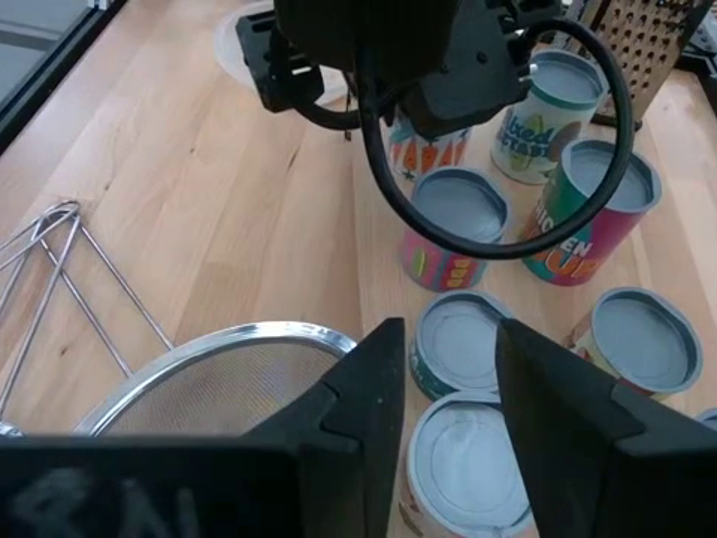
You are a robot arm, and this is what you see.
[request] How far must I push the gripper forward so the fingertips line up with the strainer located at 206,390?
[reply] 0.157 meters
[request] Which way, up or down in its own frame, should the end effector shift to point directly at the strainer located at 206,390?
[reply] down
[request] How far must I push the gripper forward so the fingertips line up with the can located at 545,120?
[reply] 0.280 meters
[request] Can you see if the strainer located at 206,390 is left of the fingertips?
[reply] yes
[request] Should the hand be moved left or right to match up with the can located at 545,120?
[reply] right
